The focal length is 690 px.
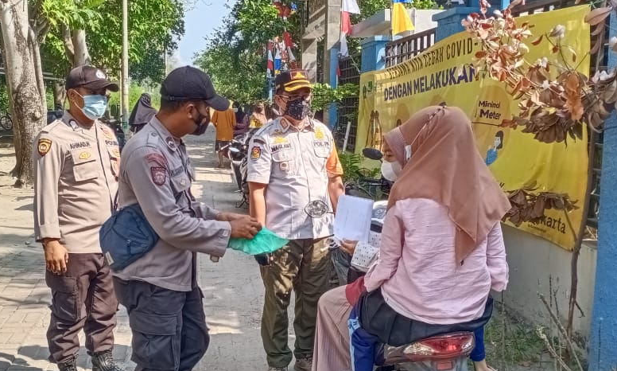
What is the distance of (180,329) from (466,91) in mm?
3316

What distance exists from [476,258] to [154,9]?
2224cm

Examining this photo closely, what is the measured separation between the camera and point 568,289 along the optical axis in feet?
14.8

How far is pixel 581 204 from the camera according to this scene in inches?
164

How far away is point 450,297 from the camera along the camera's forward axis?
281cm

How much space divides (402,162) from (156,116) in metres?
1.17

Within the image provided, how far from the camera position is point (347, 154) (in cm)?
878

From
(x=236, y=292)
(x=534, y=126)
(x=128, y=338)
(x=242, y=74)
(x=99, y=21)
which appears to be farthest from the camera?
(x=242, y=74)

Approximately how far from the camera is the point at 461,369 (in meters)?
2.88

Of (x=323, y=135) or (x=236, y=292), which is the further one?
(x=236, y=292)

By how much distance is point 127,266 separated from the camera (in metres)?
3.14

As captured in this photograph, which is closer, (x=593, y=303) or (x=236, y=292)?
(x=593, y=303)

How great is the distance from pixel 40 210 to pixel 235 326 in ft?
6.96

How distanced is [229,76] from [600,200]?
32838 mm

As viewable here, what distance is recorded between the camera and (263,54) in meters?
23.8

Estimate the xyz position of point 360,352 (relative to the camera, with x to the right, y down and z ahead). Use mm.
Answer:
(234, 753, 3146)

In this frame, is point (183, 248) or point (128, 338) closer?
point (183, 248)

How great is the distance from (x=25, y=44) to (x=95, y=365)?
31.2 ft

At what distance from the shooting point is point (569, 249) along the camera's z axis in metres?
4.32

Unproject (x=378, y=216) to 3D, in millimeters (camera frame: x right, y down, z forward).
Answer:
(375, 165, 3753)

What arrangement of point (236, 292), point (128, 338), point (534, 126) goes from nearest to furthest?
point (534, 126)
point (128, 338)
point (236, 292)

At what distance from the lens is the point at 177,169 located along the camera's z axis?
3228 mm

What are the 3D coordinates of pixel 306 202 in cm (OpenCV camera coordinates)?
(-1, 10, 424)
